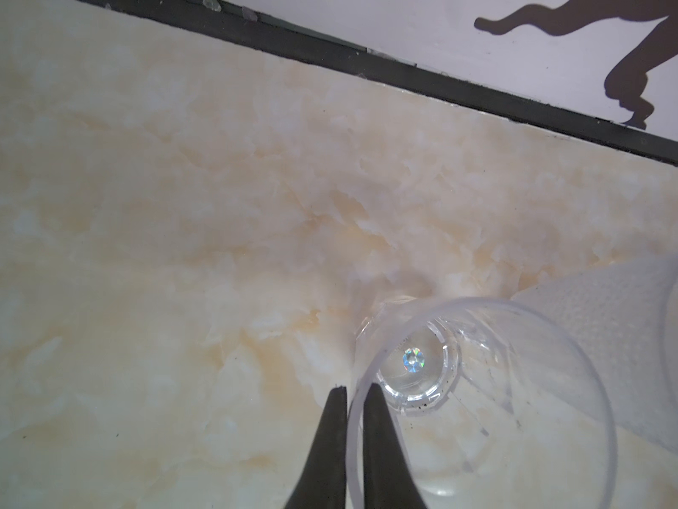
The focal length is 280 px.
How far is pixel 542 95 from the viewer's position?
23.3 centimetres

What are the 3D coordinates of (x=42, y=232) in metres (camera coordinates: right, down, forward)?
(-0.162, -0.012, 0.164)

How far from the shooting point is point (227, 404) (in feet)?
0.54

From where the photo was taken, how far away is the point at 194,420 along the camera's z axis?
0.16 meters

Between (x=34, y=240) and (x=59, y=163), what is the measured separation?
0.141 ft

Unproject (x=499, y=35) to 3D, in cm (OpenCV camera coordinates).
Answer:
(11.9, -15.1, 19.7)

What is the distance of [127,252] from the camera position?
16.8cm

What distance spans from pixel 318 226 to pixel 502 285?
0.13 m

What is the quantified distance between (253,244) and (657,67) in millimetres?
325

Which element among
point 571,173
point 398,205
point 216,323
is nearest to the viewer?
point 216,323

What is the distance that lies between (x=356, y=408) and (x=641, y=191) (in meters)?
0.28

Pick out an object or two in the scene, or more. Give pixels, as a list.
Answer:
- clear glass (482,397)

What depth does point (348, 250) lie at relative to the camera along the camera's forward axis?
183mm

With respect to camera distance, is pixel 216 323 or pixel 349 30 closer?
pixel 216 323

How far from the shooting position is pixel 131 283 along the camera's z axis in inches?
6.53

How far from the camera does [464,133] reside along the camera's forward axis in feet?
0.67

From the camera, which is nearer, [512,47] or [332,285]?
[332,285]

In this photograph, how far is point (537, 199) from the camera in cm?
20.5
